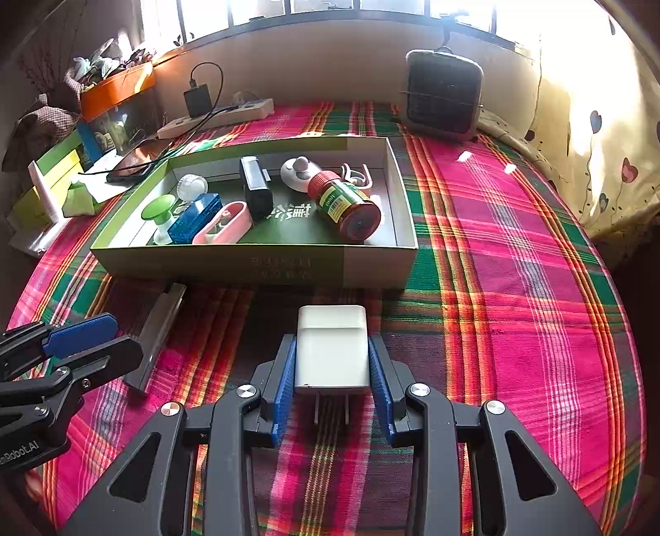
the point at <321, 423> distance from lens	10.2 cm
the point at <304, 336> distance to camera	11.0 cm
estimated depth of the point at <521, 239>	17.5 cm
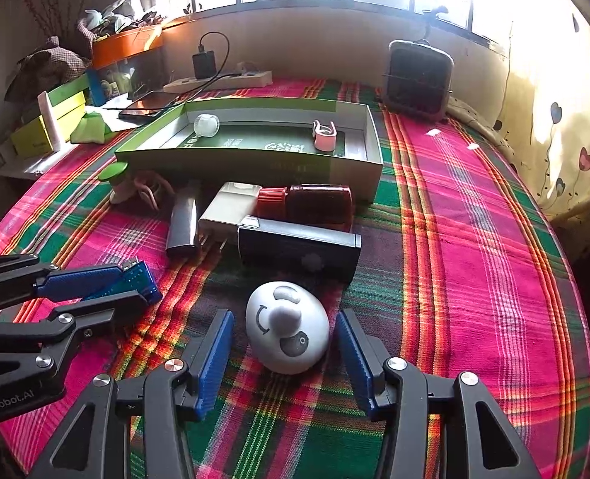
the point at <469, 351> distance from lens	10.9 cm
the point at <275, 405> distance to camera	9.6 cm
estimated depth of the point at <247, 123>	29.6 cm
